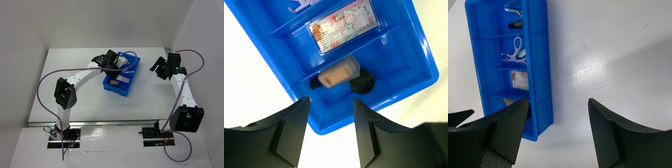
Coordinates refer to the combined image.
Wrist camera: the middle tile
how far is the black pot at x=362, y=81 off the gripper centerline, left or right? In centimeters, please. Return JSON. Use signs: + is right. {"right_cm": 5.3}
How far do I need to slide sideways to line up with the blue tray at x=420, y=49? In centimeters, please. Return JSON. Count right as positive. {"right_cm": 11.5}
